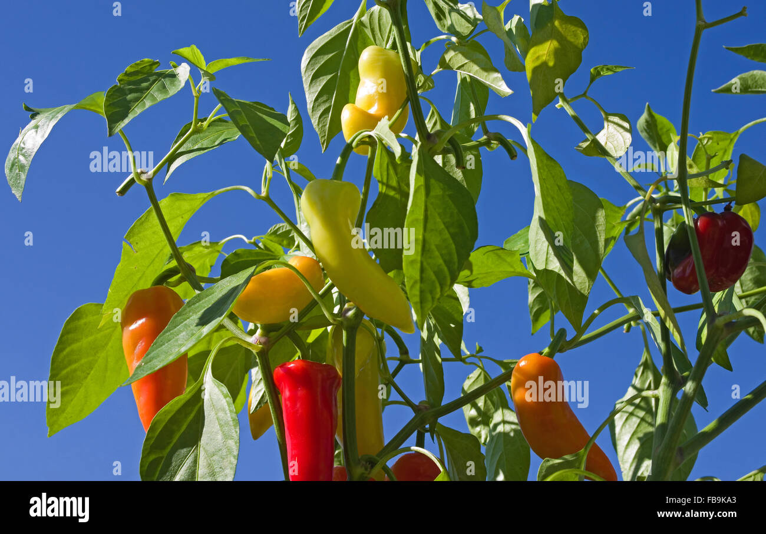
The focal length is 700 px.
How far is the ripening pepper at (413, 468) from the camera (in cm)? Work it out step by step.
Edges: (391, 468), (440, 469)
Real size ≈ 5.2 cm
Size in the image = √((440 - 391)² + (469 - 468)²) = 49 px
Distance from the camera = focal length × real size / size in the image = 700 × 5.2 / 49 = 74.3 cm
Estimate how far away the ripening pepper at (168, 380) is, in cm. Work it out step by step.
Edges: (139, 289), (148, 428)
Real size ≈ 12.9 cm
Size in the image = √((148 - 139)² + (428 - 289)²) = 139 px
Distance from the camera = focal length × real size / size in the image = 700 × 12.9 / 139 = 65.0 cm
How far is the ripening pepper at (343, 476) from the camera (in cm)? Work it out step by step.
Edges: (332, 478), (374, 478)
Real size ≈ 4.0 cm
Size in the image = 374 - 332 = 42 px
Distance from the camera = focal length × real size / size in the image = 700 × 4.0 / 42 = 66.7 cm
